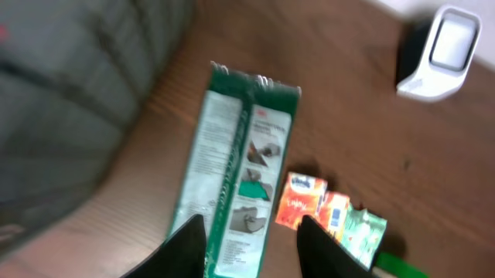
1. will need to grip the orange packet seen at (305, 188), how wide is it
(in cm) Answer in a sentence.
A grasp on the orange packet seen at (305, 188) requires a jaw opening of about 5.6 cm.
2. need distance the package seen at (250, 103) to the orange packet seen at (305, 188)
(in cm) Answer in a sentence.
The real-world distance between the package seen at (250, 103) and the orange packet seen at (305, 188) is approximately 14.8 cm.
